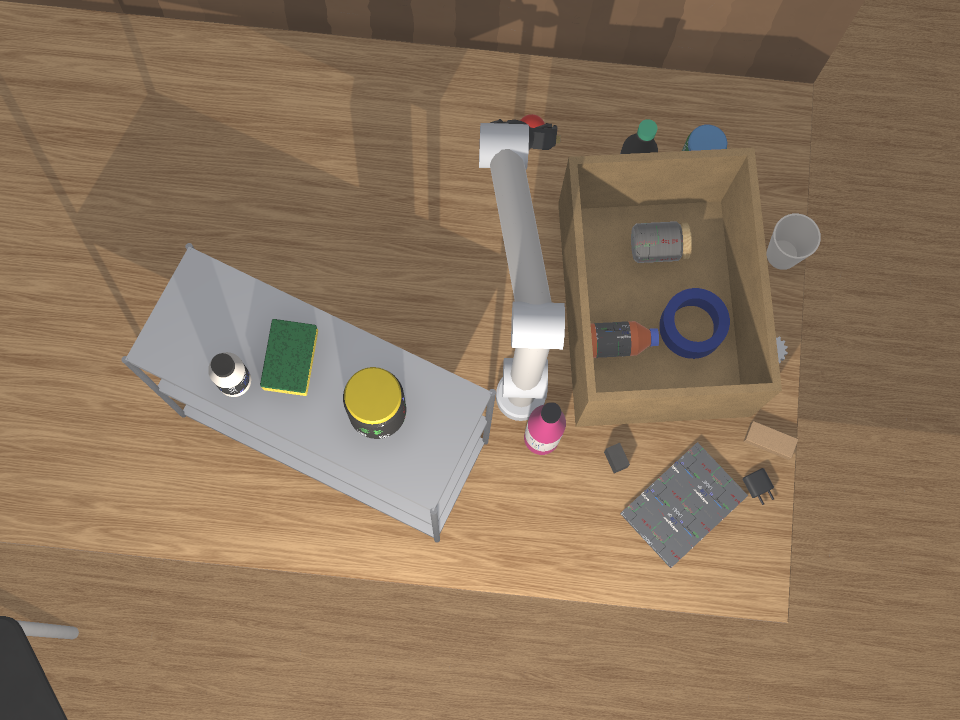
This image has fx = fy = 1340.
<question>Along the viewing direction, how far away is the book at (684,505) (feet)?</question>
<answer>about 7.3 ft</answer>
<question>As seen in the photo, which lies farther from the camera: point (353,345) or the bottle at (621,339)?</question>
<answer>the bottle at (621,339)</answer>
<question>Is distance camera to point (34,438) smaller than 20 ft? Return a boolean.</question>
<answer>true</answer>
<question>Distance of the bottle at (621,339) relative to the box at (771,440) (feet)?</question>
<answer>about 1.0 ft</answer>
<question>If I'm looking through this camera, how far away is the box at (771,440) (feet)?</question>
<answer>about 7.4 ft</answer>
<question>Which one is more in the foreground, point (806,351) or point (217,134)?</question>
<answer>point (217,134)</answer>
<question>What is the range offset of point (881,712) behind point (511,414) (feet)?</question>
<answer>about 2.5 ft</answer>
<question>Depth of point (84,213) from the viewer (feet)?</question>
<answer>about 7.7 ft</answer>
